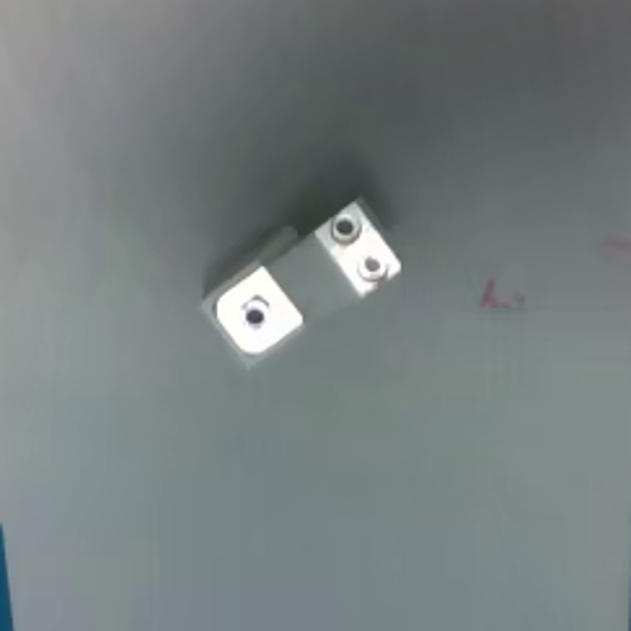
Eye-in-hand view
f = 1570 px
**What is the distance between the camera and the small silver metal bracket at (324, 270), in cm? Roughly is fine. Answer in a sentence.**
The camera sees the small silver metal bracket at (324, 270) at a depth of 41 cm.

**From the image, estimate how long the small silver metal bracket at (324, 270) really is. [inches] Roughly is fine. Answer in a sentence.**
Tip to tip, the small silver metal bracket at (324, 270) measures about 2 in.

